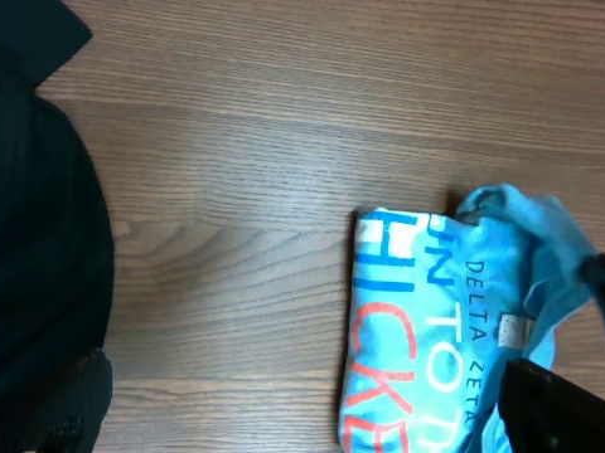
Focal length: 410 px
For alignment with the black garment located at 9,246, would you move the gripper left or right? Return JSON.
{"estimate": "left"}
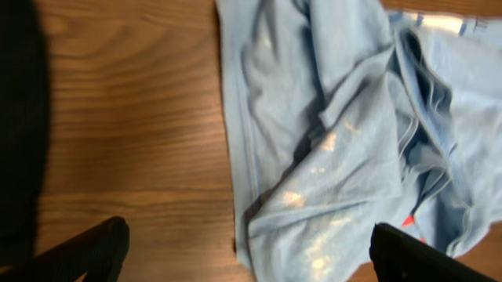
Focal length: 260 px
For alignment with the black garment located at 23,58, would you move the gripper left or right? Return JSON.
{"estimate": "left"}
